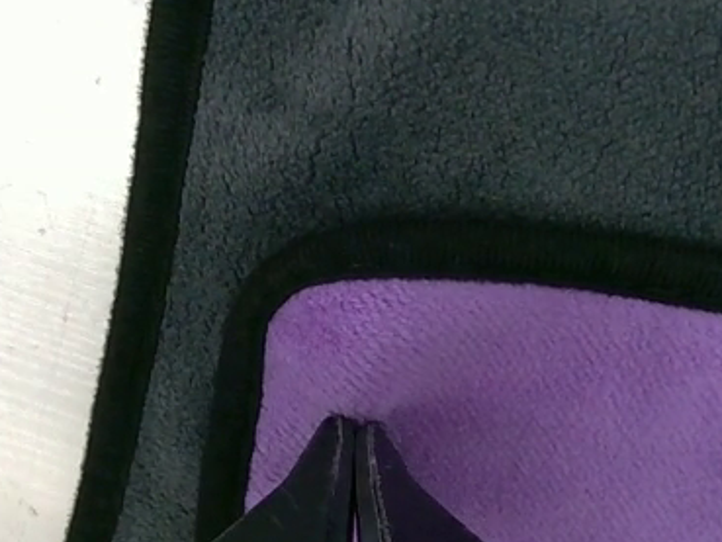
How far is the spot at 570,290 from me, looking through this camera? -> 13.3 centimetres
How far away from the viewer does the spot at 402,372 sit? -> 14.3 centimetres
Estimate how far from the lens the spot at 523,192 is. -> 13.0 centimetres
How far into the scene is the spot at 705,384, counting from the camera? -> 13.6 centimetres
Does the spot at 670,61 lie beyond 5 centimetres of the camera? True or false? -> true
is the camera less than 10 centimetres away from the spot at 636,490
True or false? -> false
